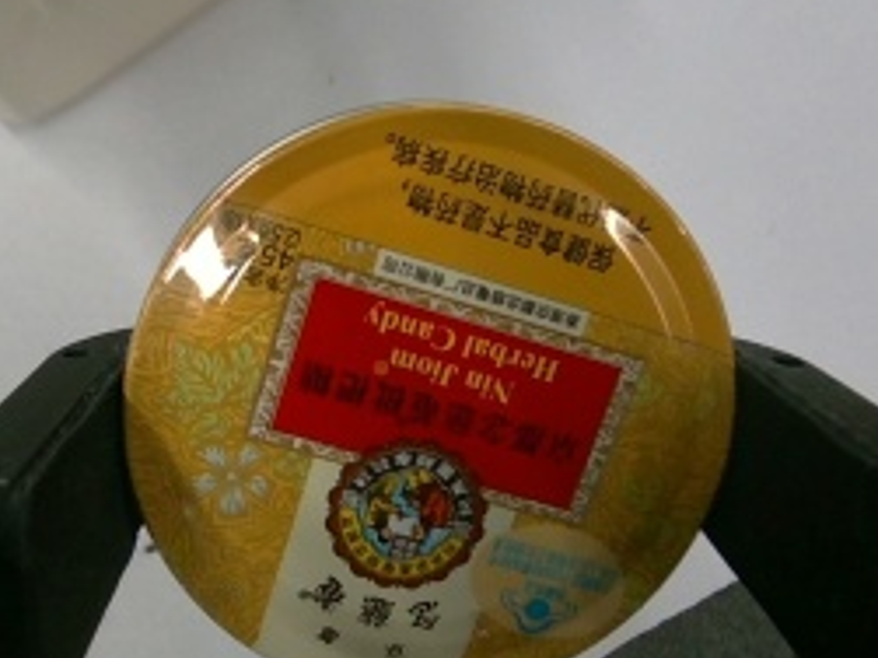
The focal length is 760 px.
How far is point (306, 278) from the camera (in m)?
0.080
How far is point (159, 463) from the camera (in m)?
0.085
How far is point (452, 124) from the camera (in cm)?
7.8
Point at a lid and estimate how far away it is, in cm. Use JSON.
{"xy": [432, 362], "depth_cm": 8.2}
